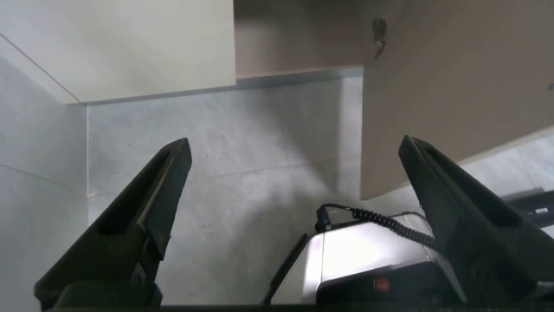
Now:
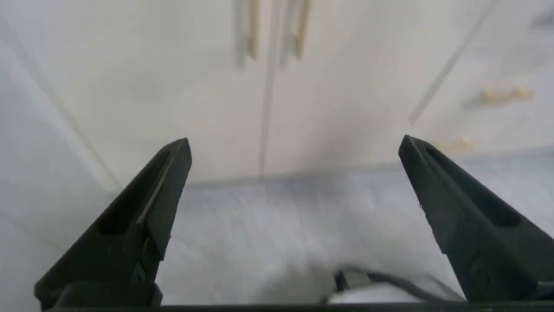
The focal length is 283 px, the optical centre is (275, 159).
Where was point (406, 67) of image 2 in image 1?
out of view
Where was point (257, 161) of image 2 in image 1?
[230, 66]
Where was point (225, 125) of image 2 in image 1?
[182, 19]
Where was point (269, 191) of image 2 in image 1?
[248, 101]
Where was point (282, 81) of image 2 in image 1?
out of view
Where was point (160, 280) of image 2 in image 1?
hidden
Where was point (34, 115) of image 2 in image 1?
out of view
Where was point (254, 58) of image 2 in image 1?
out of view
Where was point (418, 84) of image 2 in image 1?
out of view
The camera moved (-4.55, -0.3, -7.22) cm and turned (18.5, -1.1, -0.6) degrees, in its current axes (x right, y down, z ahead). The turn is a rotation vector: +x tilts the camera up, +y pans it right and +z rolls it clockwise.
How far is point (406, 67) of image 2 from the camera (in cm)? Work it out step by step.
In image 1: out of view, so can't triangulate
Estimated depth: about 61.5 cm
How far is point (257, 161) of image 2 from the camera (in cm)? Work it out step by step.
In image 1: (230, 66)
Lens distortion: small
Corrected for the turn = (230, 66) rotated by (-18.5, 1.1, 0.6) degrees = (238, 160)
Parallax in x = 238 - 257 = -19 px
Pixels from centre = 238 - 275 = -37 px
Depth = (focal length * move right - pixels from centre * move ahead) / parallax = (283 * (-4.55) - (-37) * (-7.22)) / (-19) = (-1287.65 - 267.14) / (-19) = -1554.79 / (-19) = 81.8 cm
